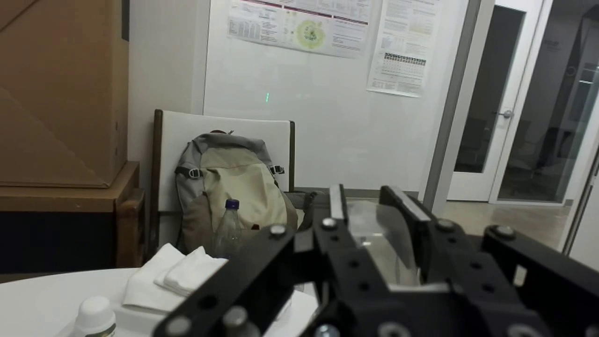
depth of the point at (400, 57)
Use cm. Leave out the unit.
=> 202.7
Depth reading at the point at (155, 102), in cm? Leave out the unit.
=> 142.9
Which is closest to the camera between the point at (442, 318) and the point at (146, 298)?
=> point at (442, 318)
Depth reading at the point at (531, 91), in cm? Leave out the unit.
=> 323.0
